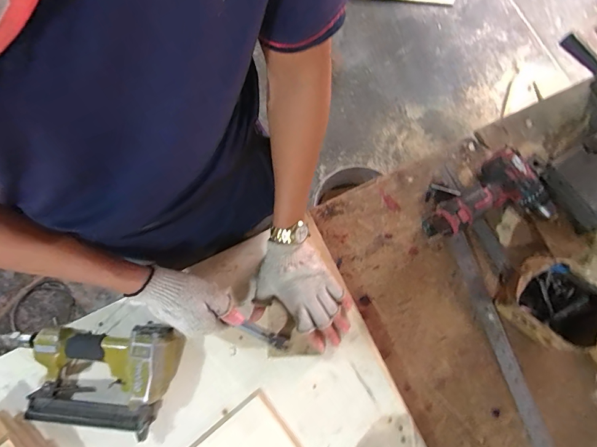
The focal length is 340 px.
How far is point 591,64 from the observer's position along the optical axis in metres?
0.61

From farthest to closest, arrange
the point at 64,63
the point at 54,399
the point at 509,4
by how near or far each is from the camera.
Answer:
1. the point at 509,4
2. the point at 54,399
3. the point at 64,63

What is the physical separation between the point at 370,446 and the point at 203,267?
1.276ft

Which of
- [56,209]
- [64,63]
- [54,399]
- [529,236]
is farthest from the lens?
[529,236]

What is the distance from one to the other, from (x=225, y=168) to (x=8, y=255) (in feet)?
0.83

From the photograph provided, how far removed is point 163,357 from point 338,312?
27.5cm

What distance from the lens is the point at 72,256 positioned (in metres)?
0.41

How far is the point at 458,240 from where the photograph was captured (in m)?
0.61

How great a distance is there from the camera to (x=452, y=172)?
64.2 centimetres

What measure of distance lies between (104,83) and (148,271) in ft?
0.91

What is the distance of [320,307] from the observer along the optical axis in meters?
0.55

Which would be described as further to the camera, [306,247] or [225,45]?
[306,247]

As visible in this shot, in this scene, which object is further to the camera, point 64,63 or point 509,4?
point 509,4

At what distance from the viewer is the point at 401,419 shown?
531mm

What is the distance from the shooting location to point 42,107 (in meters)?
0.23

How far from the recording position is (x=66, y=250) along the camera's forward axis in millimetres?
410

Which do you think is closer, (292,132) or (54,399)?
(292,132)

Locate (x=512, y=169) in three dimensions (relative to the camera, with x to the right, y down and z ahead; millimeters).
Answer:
(370, -93, 576)

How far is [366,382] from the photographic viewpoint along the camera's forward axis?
0.54 metres

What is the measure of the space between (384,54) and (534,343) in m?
1.38

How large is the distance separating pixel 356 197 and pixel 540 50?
4.632 ft

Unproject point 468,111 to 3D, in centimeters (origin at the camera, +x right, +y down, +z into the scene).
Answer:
(72.0, -47.4, 142.0)

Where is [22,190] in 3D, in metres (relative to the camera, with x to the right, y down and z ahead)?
(-0.250, -0.030, 0.323)
